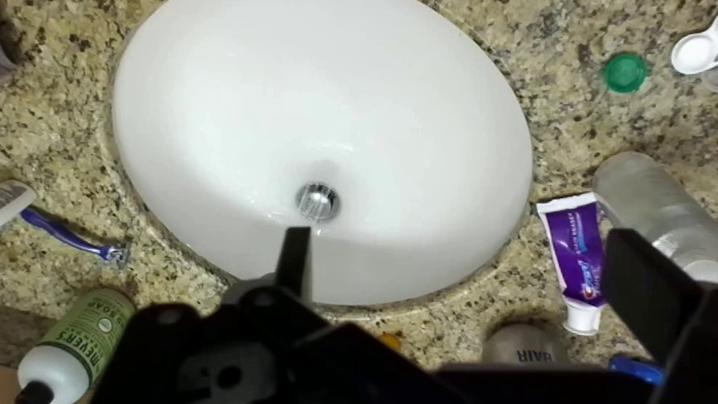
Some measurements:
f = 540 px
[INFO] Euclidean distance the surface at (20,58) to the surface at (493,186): 46.3 cm.
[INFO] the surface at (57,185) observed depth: 55.9 cm.
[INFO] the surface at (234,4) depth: 46.1 cm.
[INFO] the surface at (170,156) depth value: 54.6 cm.
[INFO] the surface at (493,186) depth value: 50.3 cm.
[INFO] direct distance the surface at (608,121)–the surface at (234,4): 33.7 cm.
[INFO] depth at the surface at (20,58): 50.4 cm.
